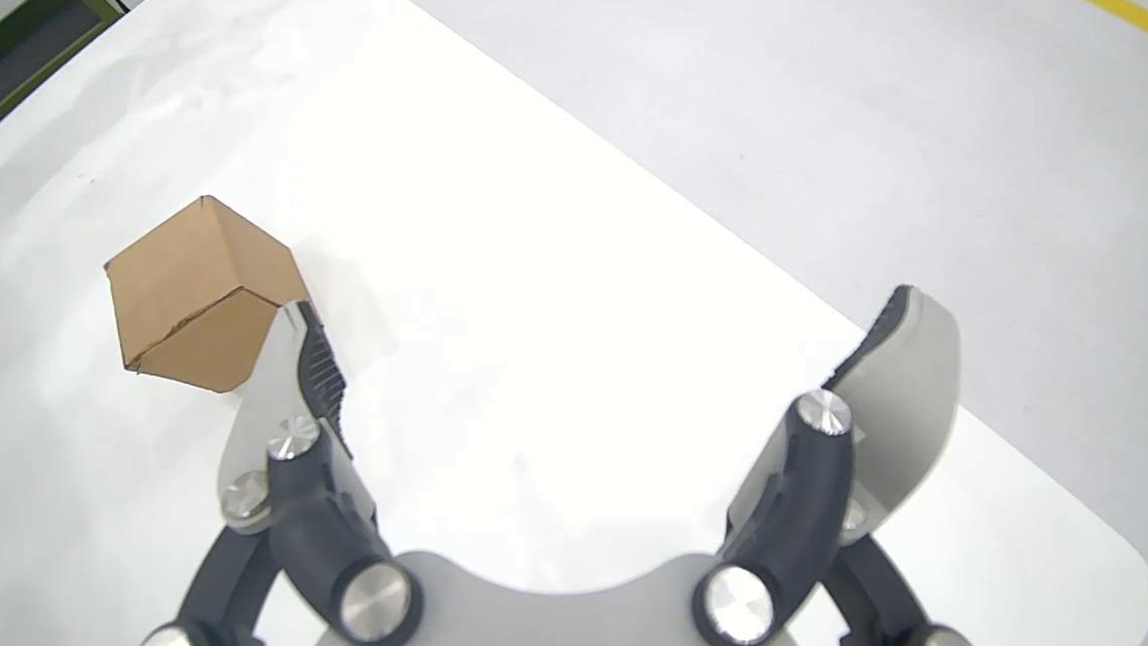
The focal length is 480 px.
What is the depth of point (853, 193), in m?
1.001
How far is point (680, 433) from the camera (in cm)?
28.3
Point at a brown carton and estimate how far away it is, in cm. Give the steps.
Location: (199, 289)
Edge pixels: (139, 371), (249, 222)
Span in pixels = sqrt((249 - 139)^2 + (371 - 222)^2) = 185 px
True span: about 11.0 cm
Distance from the camera = focal length * true span / span in pixels = 480 * 11.0 / 185 = 28.5 cm
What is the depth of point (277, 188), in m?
0.396
